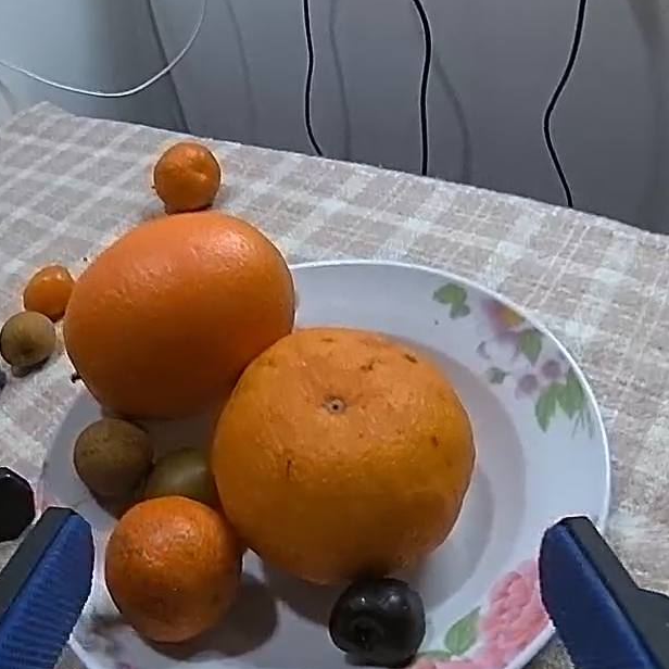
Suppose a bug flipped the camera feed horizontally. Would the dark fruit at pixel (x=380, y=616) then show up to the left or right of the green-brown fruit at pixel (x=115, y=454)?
left
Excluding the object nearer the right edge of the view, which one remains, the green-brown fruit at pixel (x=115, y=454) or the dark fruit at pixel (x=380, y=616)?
the green-brown fruit
